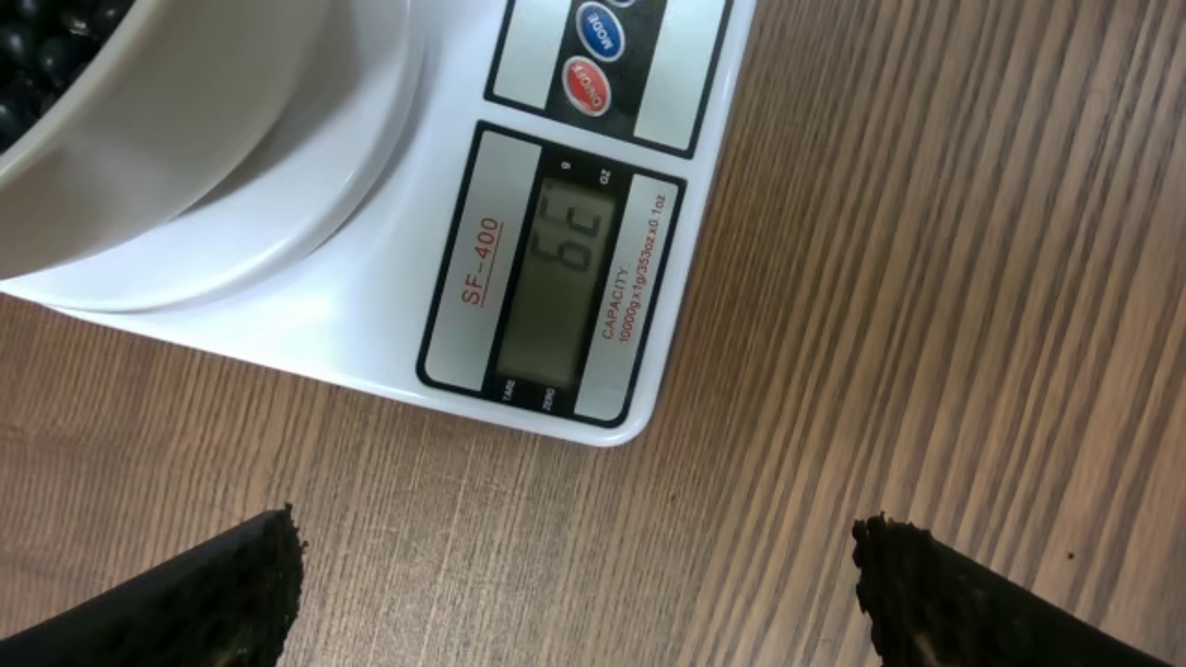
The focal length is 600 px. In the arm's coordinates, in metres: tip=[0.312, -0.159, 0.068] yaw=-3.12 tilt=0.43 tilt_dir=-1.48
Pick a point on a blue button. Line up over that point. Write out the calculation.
Blue button: pixel (599, 26)
Spot straight below the gripper: (600, 444)
Gap right in the image ≈ -0.001 m
Gap up in the image ≈ 0.111 m
Image right, in the arm's axes = (cos(yaw), sin(yaw)) = (cos(-3.12), sin(-3.12)) = (-1.000, -0.022)
Image up, in the arm's axes = (-sin(yaw), cos(yaw)) = (0.022, -1.000)
Move = gap right × image right + gap up × image up = -0.001 × (-1.000, -0.022) + 0.111 × (0.022, -1.000) = (0.003, -0.111) m
Goal = tip + move = (0.312, -0.159) + (0.003, -0.111) = (0.315, -0.270) m
Distance to move = √(0.003² + (-0.111)²) = 0.111 m
Lined up already (within 0.02 m)? 0.111 ≥ 0.02, so no
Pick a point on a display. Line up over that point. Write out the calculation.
Display: pixel (545, 332)
Spot straight below the gripper: (600, 444)
Gap right in the image ≈ -0.014 m
Gap up in the image ≈ 0.033 m
Image right, in the arm's axes = (cos(yaw), sin(yaw)) = (cos(-3.12), sin(-3.12)) = (-1.000, -0.022)
Image up, in the arm's axes = (-sin(yaw), cos(yaw)) = (0.022, -1.000)
Move = gap right × image right + gap up × image up = -0.014 × (-1.000, -0.022) + 0.033 × (0.022, -1.000) = (0.015, -0.033) m
Goal = tip + move = (0.312, -0.159) + (0.015, -0.033) = (0.327, -0.192) m
Distance to move = √(0.015² + (-0.033)²) = 0.036 m
Lined up already (within 0.02 m)? 0.036 ≥ 0.02, so no
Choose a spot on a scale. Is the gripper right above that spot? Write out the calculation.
Scale: pixel (430, 258)
Spot straight below the gripper: (600, 444)
Gap right in the image ≈ -0.042 m
Gap up in the image ≈ 0.052 m
Image right, in the arm's axes = (cos(yaw), sin(yaw)) = (cos(-3.12), sin(-3.12)) = (-1.000, -0.022)
Image up, in the arm's axes = (-sin(yaw), cos(yaw)) = (0.022, -1.000)
Move = gap right × image right + gap up × image up = -0.042 × (-1.000, -0.022) + 0.052 × (0.022, -1.000) = (0.043, -0.051) m
Goal = tip + move = (0.312, -0.159) + (0.043, -0.051) = (0.355, -0.210) m
Distance to move = √(0.043² + (-0.051)²) = 0.067 m
Lined up (within 0.02 m)? 0.067 ≥ 0.02, so no
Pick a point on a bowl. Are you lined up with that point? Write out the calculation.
Bowl: pixel (171, 108)
Spot straight below the gripper: (600, 444)
Gap right in the image ≈ -0.057 m
Gap up in the image ≈ 0.064 m
Image right, in the arm's axes = (cos(yaw), sin(yaw)) = (cos(-3.12), sin(-3.12)) = (-1.000, -0.022)
Image up, in the arm's axes = (-sin(yaw), cos(yaw)) = (0.022, -1.000)
Move = gap right × image right + gap up × image up = -0.057 × (-1.000, -0.022) + 0.064 × (0.022, -1.000) = (0.058, -0.063) m
Goal = tip + move = (0.312, -0.159) + (0.058, -0.063) = (0.370, -0.222) m
Distance to move = √(0.058² + (-0.063)²) = 0.086 m
Lined up (within 0.02 m)? 0.086 ≥ 0.02, so no
